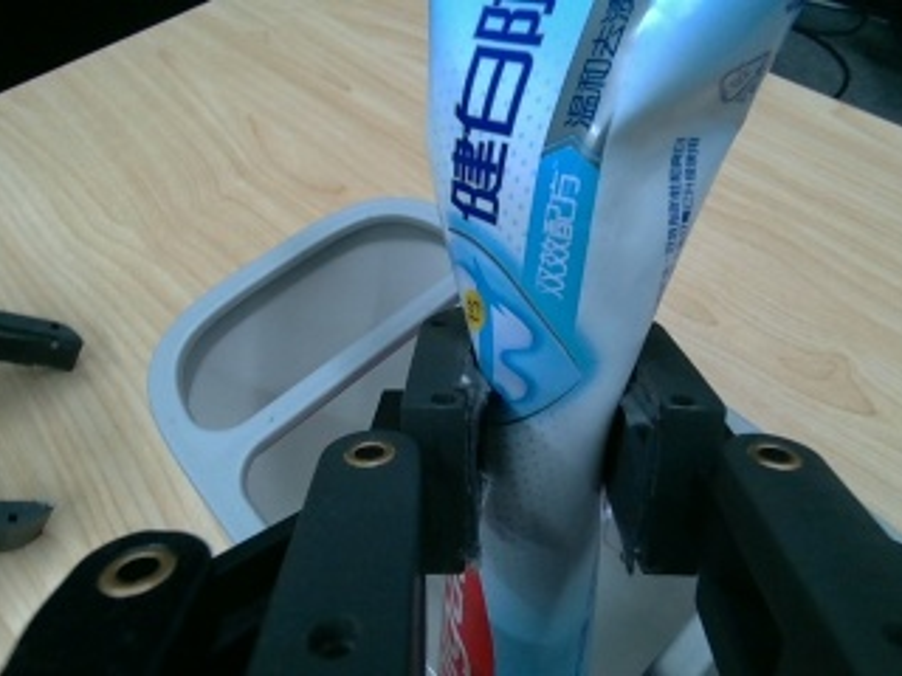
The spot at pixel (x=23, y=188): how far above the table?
Its height is 0.0 inches.
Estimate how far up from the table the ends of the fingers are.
The drop is 4.6 inches.
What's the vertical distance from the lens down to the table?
The camera is at 8.4 inches.
